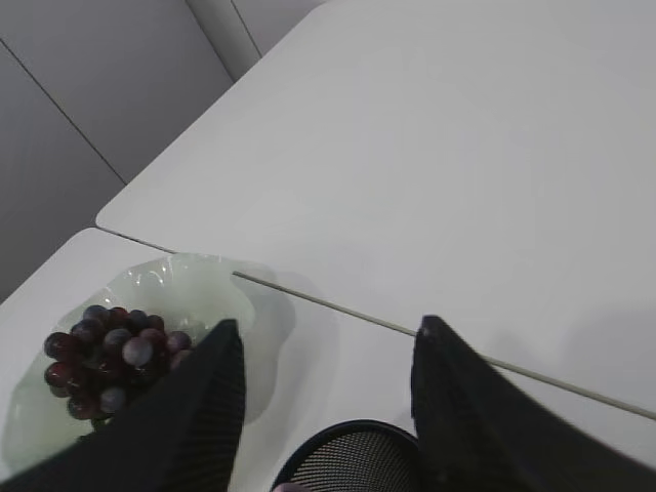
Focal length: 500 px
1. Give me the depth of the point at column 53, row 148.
101.2 centimeters.
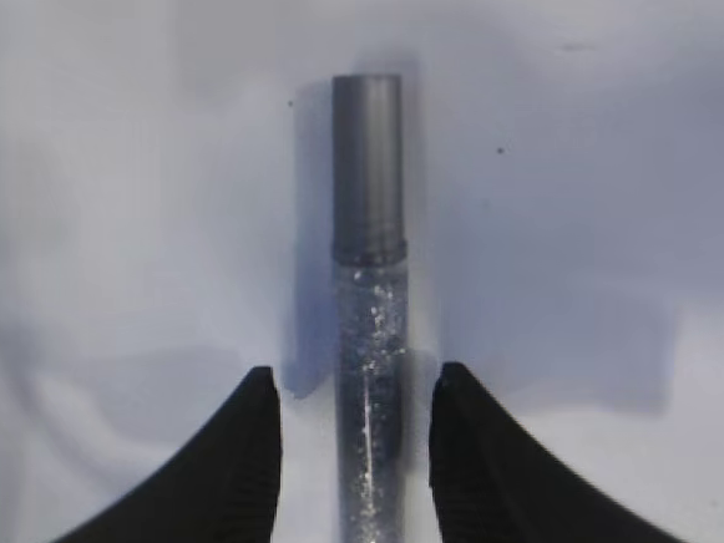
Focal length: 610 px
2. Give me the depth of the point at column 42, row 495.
15.3 centimeters.
